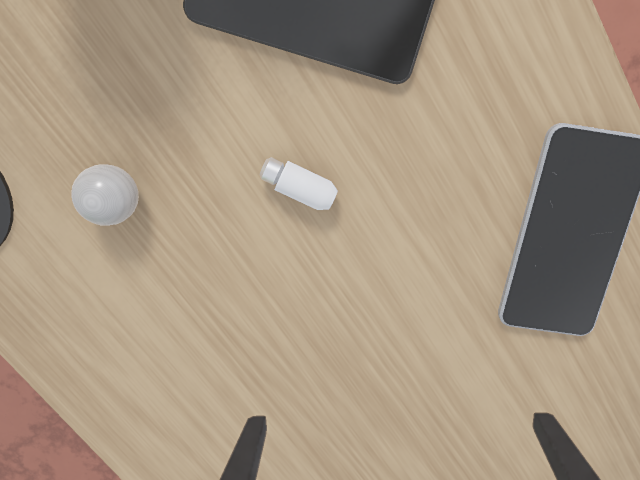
Seen from the wrist camera, the phone near (574, 227) is offset from the fingertips by 15.2 centimeters right.
Reaching the surface at (510, 62) means the fingers travel 9.5 centimeters right, 8.1 centimeters up and 27.1 centimeters forward.
In the pointing direction, the distance still to close between the jaws and the ball near (105, 194) is 22.9 centimeters.
To grasp the plug near (299, 183), the jaws have to slide left.
The fingertips would draw even with the plug near (299, 183) after a forward move of 24.7 centimeters.
To touch the surface at (283, 41), the robot must shift its gripper 5.8 centimeters left, 9.4 centimeters up and 26.2 centimeters forward.
From the viewpoint of this photo, the phone near (574, 227) is 38.9 centimeters away.
